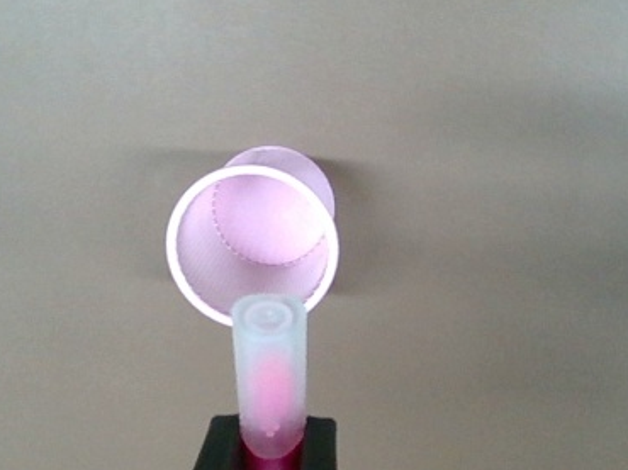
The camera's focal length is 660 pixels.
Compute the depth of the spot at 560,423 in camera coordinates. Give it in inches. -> 18.5
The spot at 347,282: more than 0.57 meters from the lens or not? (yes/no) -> no
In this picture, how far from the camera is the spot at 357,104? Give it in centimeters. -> 41.4
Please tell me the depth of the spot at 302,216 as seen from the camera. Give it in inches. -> 16.9
